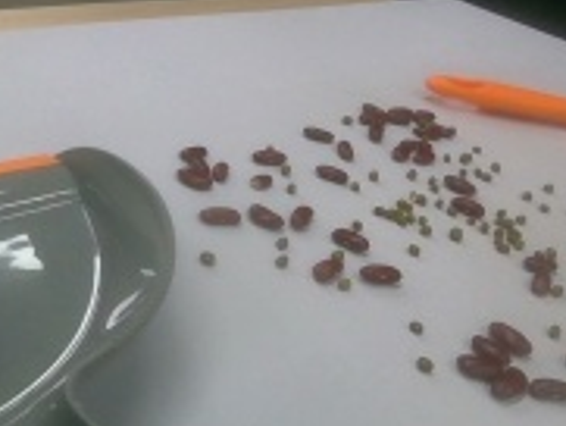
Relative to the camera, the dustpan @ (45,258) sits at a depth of 9 inches.
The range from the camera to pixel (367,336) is 9 inches.
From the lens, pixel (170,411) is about 7 inches away.
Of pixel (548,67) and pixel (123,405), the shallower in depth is pixel (123,405).
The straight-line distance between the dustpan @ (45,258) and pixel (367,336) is 5 inches.
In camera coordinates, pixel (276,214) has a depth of 11 inches.
